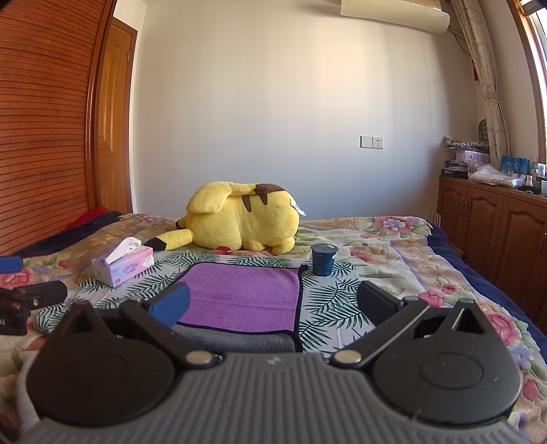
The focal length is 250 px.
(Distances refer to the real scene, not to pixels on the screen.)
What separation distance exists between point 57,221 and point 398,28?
247.9 cm

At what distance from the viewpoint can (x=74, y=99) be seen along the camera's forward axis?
716mm

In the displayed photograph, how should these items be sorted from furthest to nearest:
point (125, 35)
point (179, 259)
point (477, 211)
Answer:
point (125, 35), point (477, 211), point (179, 259)

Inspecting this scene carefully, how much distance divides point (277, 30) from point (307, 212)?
4.715 ft

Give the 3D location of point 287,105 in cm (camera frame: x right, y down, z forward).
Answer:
(9.4, -84.4, 166.2)

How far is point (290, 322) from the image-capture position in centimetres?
41.8

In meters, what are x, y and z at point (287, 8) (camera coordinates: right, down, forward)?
(0.103, -1.677, 1.436)

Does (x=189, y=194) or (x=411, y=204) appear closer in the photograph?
(x=411, y=204)

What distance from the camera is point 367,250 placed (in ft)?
2.647

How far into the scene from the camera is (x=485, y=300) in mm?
445

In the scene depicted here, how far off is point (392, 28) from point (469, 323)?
2.219 m

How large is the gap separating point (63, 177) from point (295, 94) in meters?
1.528

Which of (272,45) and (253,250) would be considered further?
(272,45)

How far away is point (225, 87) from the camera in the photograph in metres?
1.667

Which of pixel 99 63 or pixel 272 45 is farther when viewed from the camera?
pixel 272 45

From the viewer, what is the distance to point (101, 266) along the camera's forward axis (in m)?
0.493

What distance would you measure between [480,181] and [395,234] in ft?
2.701

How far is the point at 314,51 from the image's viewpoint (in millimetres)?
1528

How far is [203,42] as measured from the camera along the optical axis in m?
1.576

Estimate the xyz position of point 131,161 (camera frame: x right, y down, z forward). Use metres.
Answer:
(-1.217, -0.528, 1.863)

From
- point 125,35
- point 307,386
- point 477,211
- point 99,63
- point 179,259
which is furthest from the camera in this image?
point 125,35

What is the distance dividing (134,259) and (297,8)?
2036 millimetres

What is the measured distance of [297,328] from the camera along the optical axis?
0.404m
